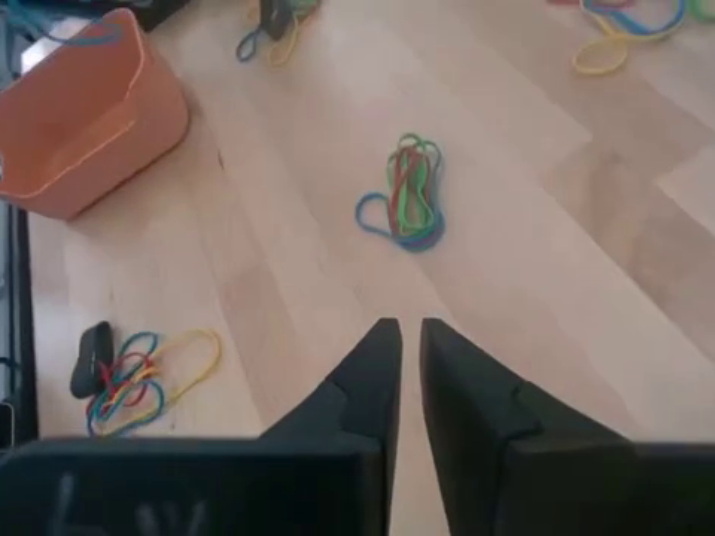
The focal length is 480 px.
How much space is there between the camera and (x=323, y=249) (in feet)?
1.16

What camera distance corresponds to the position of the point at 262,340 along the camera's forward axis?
1.123 ft

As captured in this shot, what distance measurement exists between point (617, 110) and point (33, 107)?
55.5 centimetres

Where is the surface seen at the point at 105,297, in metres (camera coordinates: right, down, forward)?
(-0.223, 0.025, 0.426)

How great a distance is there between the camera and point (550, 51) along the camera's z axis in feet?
1.15

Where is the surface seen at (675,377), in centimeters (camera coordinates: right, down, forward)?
(15.8, 5.4, 23.6)

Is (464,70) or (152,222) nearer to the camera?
(464,70)

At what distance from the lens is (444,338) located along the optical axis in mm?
91

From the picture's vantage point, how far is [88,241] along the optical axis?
0.47 m

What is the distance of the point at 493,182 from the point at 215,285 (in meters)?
0.22

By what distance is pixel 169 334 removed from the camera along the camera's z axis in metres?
0.38

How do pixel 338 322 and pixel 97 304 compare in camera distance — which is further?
pixel 97 304

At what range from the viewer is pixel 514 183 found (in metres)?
0.32

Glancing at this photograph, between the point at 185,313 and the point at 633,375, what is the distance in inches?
12.16

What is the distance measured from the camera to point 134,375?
0.37 m

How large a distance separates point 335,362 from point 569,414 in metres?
0.26

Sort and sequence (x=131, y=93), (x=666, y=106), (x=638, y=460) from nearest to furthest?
1. (x=638, y=460)
2. (x=666, y=106)
3. (x=131, y=93)

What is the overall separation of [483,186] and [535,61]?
11.1cm

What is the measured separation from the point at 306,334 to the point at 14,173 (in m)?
0.38

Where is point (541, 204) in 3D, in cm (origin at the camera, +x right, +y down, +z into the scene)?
(11.6, -4.0, 30.3)

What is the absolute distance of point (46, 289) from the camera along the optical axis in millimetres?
464

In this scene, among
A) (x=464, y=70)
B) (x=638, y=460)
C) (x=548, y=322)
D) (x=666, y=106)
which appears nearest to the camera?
(x=638, y=460)

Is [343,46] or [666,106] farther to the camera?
[343,46]
